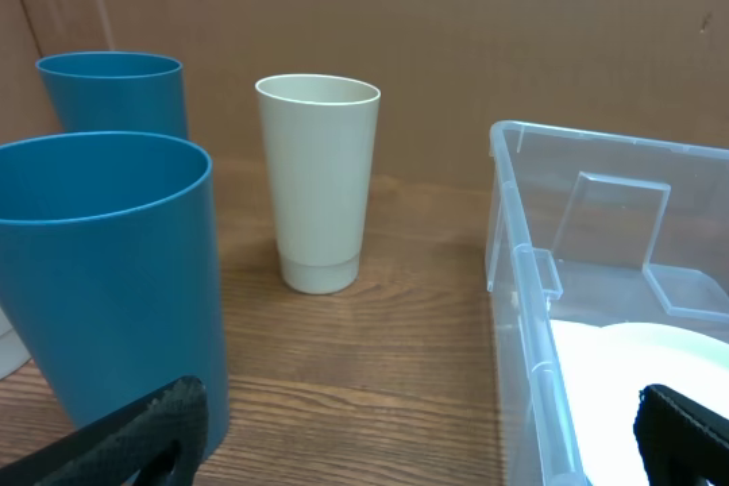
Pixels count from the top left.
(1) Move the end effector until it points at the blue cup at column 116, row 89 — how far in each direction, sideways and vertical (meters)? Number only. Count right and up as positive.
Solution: (-0.206, +0.037)
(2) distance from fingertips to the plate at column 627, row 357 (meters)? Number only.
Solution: 0.270
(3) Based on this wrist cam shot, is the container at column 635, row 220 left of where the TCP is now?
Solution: no
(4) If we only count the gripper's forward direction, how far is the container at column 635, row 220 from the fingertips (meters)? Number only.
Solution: 0.337
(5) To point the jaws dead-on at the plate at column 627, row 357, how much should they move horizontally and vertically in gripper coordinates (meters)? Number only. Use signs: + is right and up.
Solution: (+0.147, -0.140)
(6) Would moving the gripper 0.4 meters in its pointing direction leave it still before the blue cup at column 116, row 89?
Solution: no
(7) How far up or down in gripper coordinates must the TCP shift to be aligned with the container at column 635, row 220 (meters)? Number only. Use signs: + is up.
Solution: -0.101
